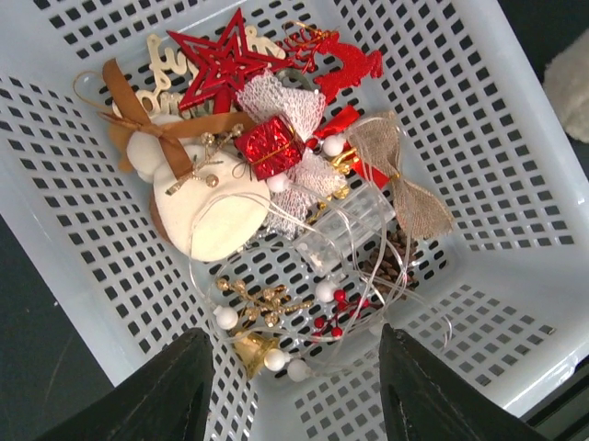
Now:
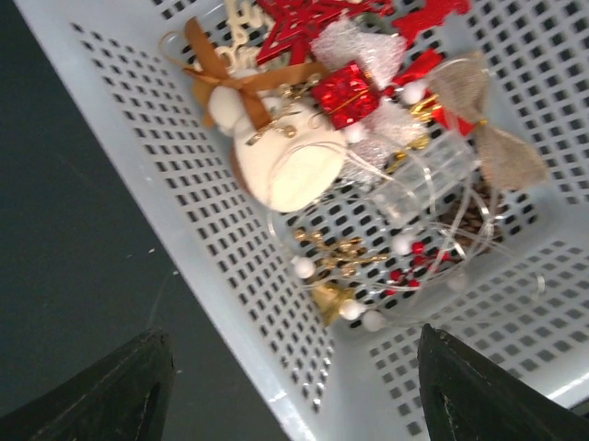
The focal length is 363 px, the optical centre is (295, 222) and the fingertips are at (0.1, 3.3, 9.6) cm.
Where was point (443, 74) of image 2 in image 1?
[360, 130]
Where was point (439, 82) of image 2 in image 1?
[357, 137]
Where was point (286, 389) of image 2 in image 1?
out of view
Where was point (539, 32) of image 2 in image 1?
[443, 100]
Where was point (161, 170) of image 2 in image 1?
[64, 224]
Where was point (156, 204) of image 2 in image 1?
[56, 265]
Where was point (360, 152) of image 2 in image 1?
[283, 202]
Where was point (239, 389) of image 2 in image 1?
out of view
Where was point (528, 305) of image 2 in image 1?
[441, 349]
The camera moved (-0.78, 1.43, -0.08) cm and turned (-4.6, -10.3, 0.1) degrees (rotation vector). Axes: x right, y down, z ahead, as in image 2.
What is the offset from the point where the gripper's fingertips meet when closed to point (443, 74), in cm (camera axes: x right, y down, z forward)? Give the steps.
Match in image 1: (360, 130)
Lens distortion: small, but the parallax is too slight for a reliable depth
Estimated depth: about 25.6 cm
Right of the camera: about 10.5 cm
Down from the camera: about -10.6 cm
Offset = (right, down, depth) - fingertips = (10.5, -10.6, 25.6) - (0.1, 3.3, 9.6) = (10.4, -13.9, 16.0) cm
Between the fingers? no
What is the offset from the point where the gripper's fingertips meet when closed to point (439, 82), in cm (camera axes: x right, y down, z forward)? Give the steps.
Match in image 1: (357, 137)
Lens distortion: small, but the parallax is too slight for a reliable depth
Estimated depth: about 25.6 cm
Right of the camera: about 10.2 cm
Down from the camera: about -10.1 cm
Offset = (right, down, depth) - fingertips = (10.2, -10.1, 25.6) - (0.1, 3.3, 9.6) = (10.1, -13.4, 16.0) cm
Between the fingers? no
